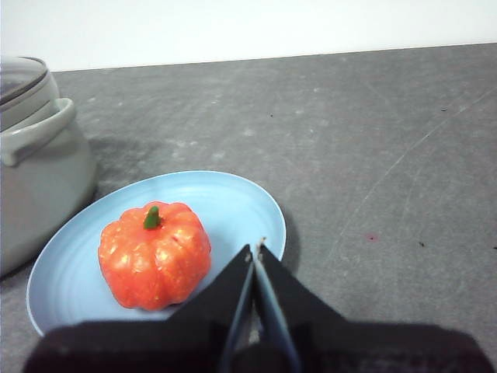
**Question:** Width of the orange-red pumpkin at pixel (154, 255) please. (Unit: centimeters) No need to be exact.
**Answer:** To fit around the orange-red pumpkin at pixel (154, 255), the fingers should spread 7 cm.

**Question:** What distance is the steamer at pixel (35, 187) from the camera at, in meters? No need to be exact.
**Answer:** The distance from the camera to the steamer at pixel (35, 187) is 0.28 m.

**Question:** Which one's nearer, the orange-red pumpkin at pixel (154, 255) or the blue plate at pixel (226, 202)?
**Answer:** In the depth comparison of the orange-red pumpkin at pixel (154, 255) and the blue plate at pixel (226, 202), the closer one is the orange-red pumpkin.

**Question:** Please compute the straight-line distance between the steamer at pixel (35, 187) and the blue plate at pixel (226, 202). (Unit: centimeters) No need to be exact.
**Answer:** The distance from the steamer at pixel (35, 187) to the blue plate at pixel (226, 202) is 16 cm.

